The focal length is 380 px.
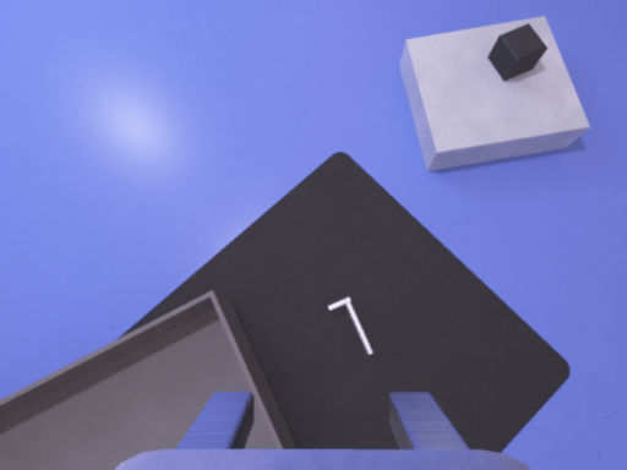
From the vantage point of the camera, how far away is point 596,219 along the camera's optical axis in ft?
1.114

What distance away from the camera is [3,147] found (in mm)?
393

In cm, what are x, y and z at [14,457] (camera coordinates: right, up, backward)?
(-24.2, -18.0, -30.9)

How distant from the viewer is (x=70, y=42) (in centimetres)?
42.5

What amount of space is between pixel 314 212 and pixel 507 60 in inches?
8.25

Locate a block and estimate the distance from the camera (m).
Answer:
(517, 52), 0.314 m

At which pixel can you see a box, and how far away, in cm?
[484, 103], 33.5 cm

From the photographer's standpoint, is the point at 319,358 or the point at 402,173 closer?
the point at 319,358

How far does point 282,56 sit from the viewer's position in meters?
0.405

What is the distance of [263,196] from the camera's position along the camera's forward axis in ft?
1.190

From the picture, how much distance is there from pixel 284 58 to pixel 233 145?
11.2cm

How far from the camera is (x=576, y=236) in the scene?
33.6 centimetres

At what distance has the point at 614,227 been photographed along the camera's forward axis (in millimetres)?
337

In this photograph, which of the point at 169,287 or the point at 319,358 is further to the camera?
the point at 169,287

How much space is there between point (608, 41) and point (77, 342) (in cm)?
58.7

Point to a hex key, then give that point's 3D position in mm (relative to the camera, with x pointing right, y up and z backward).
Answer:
(354, 320), at (35, -72, -321)

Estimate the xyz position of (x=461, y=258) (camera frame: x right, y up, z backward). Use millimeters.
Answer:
(130, -21, -337)

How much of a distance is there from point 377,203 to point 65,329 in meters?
0.302

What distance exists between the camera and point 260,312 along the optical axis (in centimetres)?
33.2

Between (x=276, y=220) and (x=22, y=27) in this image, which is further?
(x=22, y=27)
